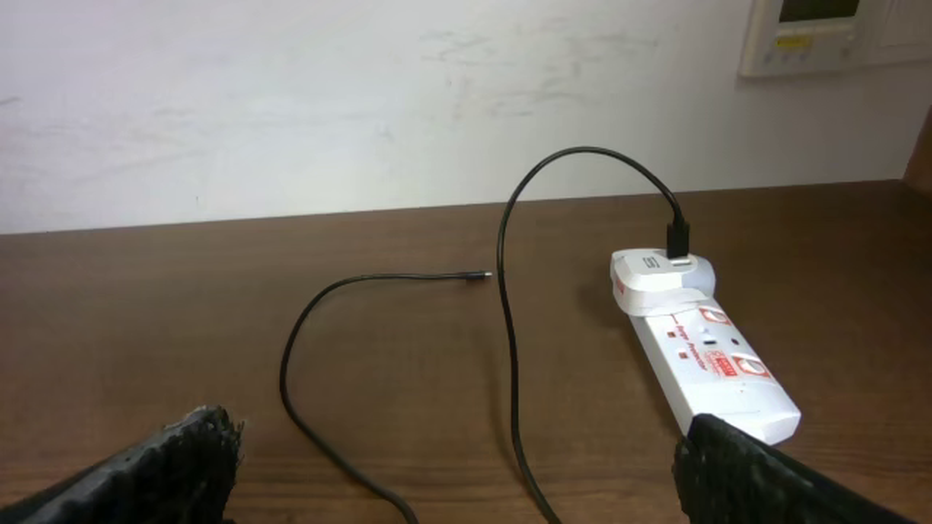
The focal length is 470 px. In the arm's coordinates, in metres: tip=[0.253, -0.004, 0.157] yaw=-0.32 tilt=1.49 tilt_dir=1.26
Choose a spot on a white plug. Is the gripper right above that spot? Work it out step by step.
White plug: pixel (717, 379)
Where the gripper would land: below the image
Gap right in the image ≈ 0.148 m
Gap up in the image ≈ 0.155 m
Image right, in the arm's axes = (cos(yaw), sin(yaw)) = (cos(-0.32), sin(-0.32)) = (0.949, -0.315)
Image up, in the arm's axes = (-sin(yaw), cos(yaw)) = (0.315, 0.949)
Move = gap right × image right + gap up × image up = 0.148 × (0.949, -0.315) + 0.155 × (0.315, 0.949) = (0.189, 0.100) m
Goal = tip + move = (0.253, -0.004) + (0.189, 0.100) = (0.442, 0.096) m
Distance to move = √(0.189² + 0.100²) = 0.214 m
Lined up (within 0.02 m)? 0.214 ≥ 0.02, so no
